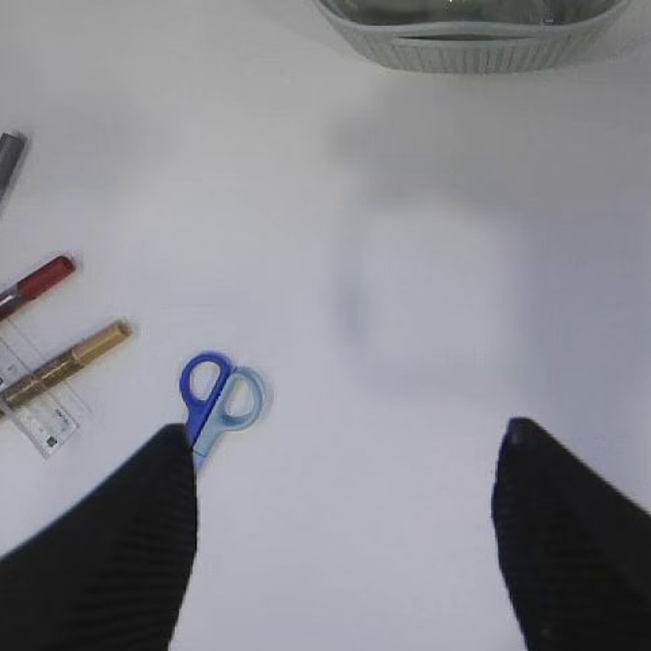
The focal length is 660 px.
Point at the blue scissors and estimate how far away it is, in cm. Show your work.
Pixel: (210, 419)
Endpoints: (184, 369), (235, 431)
Span in pixels = √((235 − 184)² + (431 − 369)²) = 80 px
Real span ≈ 4.9 cm
Depth = focal length × real span / span in pixels = 660 × 4.9 / 80 = 40.4 cm
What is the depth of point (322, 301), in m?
0.385
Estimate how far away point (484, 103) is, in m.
0.370
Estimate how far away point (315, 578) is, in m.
0.383
